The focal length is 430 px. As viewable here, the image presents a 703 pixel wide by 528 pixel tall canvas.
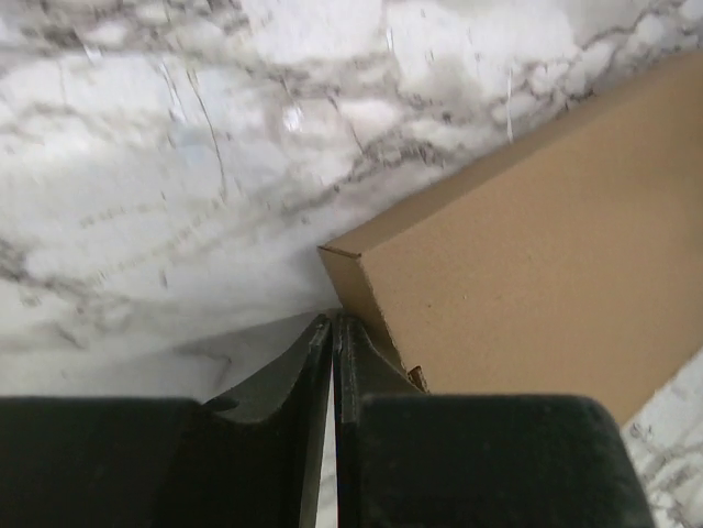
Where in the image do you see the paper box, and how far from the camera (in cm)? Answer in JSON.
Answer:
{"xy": [527, 253], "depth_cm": 14.8}

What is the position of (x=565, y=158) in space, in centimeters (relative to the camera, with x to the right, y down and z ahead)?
(7.4, -3.9, 15.1)

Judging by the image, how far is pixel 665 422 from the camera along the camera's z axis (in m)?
0.275

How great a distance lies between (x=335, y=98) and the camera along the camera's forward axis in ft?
0.462

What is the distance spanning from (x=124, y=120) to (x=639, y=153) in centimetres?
18.2

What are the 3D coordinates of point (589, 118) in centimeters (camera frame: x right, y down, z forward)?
(8.8, -5.7, 16.0)

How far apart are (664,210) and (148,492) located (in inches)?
8.36

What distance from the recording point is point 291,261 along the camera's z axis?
0.470 ft

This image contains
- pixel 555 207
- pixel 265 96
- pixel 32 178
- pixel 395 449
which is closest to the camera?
pixel 395 449

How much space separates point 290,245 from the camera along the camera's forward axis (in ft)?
0.467

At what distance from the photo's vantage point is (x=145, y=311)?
0.126 metres

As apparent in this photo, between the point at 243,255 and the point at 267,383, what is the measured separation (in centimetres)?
6.0

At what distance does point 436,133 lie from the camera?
0.160 m

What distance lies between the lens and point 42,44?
0.105 m

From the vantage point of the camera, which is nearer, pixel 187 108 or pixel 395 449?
pixel 395 449

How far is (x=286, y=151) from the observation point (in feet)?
0.447

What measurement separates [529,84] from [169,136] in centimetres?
14.2
